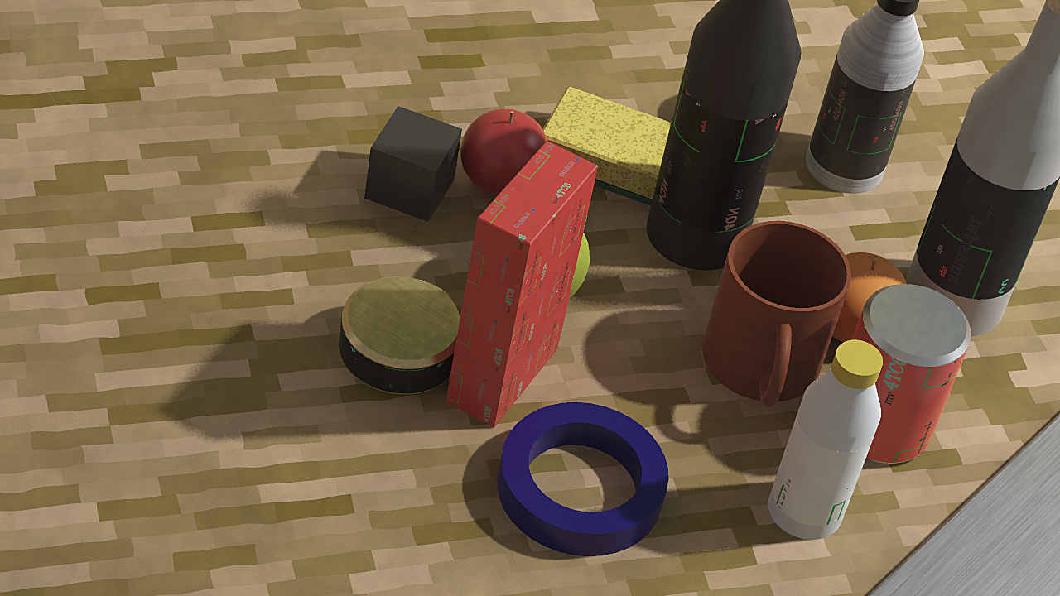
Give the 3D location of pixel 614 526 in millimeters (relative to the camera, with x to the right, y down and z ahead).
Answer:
(55, 148, 1542)

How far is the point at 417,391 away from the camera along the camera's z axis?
1.62 meters

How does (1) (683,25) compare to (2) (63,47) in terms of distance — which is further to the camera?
(1) (683,25)

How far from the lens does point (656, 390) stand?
1.66 metres

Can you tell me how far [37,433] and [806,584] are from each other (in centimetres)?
51.4

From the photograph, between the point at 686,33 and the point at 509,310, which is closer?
the point at 509,310

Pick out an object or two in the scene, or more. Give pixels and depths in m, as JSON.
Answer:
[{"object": "mug", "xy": [767, 332], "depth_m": 1.619}, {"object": "bottle", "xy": [828, 444], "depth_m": 1.519}]

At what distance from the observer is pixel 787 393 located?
1.67 metres

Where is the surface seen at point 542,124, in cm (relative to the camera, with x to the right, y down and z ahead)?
(1.0, -13.4, 183.3)

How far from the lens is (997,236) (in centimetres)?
166.3

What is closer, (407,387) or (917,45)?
(407,387)

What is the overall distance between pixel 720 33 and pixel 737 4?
24 millimetres

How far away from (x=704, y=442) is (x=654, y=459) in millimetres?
61

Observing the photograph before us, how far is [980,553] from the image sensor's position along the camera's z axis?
1585 millimetres

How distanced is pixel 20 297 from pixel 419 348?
280 millimetres

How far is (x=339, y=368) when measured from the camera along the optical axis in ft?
5.36

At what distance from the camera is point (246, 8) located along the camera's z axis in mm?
1878

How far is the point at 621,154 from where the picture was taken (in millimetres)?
1776
